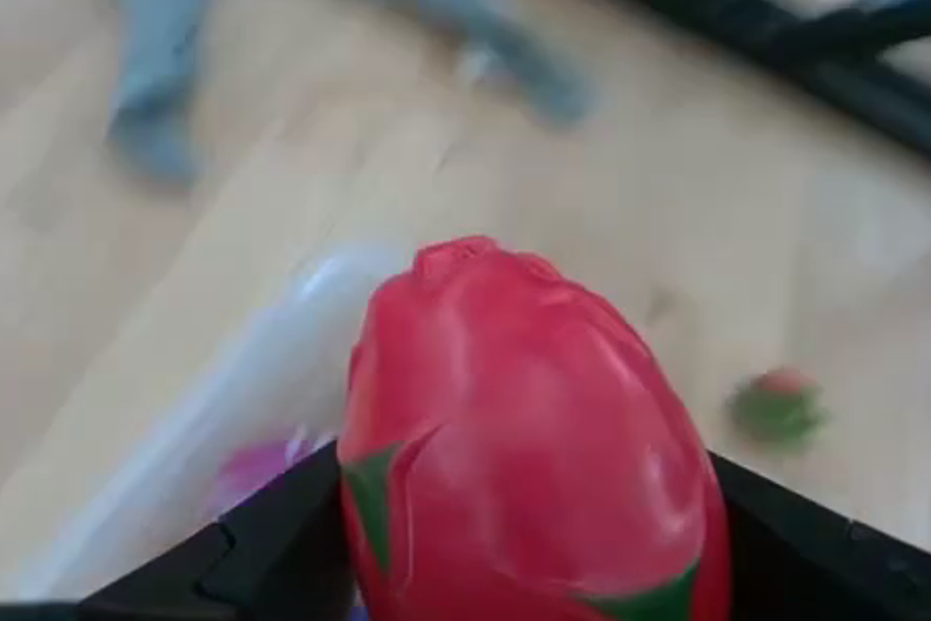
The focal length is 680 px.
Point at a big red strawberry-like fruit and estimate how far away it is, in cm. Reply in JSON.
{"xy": [537, 524], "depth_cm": 7.0}
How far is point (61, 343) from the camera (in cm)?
24.6
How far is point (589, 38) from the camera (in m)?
0.412
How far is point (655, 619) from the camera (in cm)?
6.8
